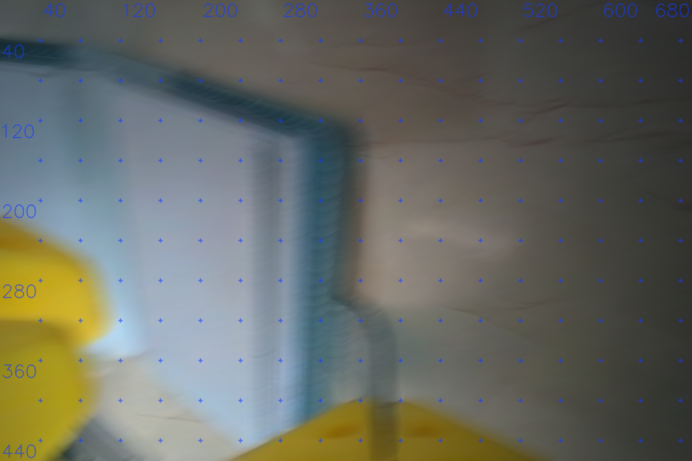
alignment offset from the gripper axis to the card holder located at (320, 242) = left: 13 millimeters, up: 20 millimeters
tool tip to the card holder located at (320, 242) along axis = 32 millimeters
